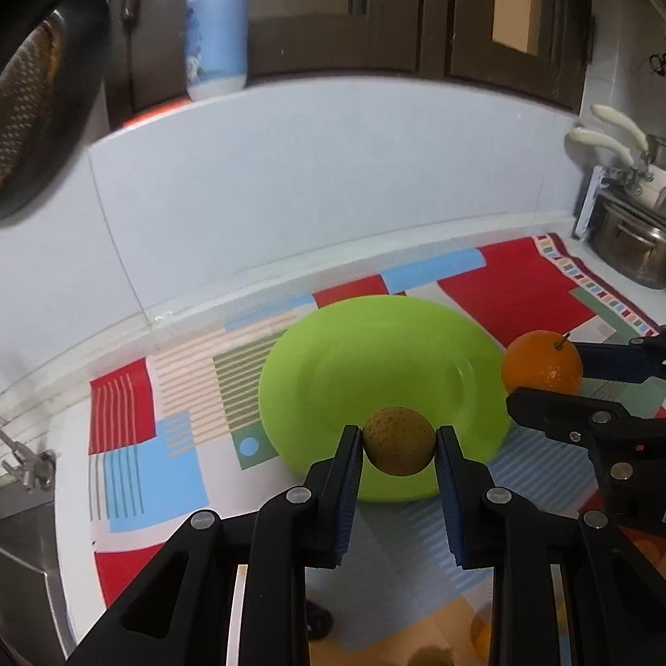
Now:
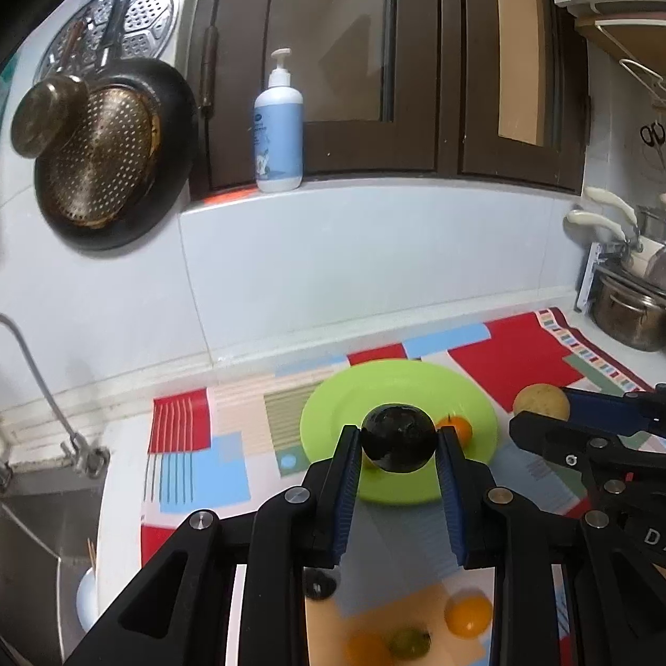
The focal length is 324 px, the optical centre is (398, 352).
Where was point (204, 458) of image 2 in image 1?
[151, 452]
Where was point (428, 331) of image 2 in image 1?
[412, 259]
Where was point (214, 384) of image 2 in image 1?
[155, 351]
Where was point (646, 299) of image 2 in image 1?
[655, 232]
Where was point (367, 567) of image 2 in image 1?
[367, 586]
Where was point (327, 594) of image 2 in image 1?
[324, 632]
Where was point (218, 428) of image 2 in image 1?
[163, 409]
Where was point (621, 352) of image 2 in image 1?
[627, 287]
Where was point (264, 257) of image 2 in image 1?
[199, 181]
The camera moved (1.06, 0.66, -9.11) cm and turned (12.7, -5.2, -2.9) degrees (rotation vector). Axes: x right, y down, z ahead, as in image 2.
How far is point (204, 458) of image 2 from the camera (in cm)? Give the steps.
In image 1: (151, 452)
Lens distortion: too large to triangulate
Estimated depth ~ 30.6 cm
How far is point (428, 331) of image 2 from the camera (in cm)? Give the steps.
In image 1: (412, 259)
Lens distortion: small
Corrected for the turn = (412, 259) rotated by (-12.7, 5.2, 2.9) degrees = (443, 334)
Parallax in x = 443 - 428 = 15 px
Pixels from centre = 443 - 398 = 45 px
Depth = (focal length * move right - pixels from centre * move ahead) / parallax = (324 * 1.06 - 45 * (-9.11)) / 15 = (343.44 - (-409.95)) / 15 = 753.39 / 15 = 50.2 cm
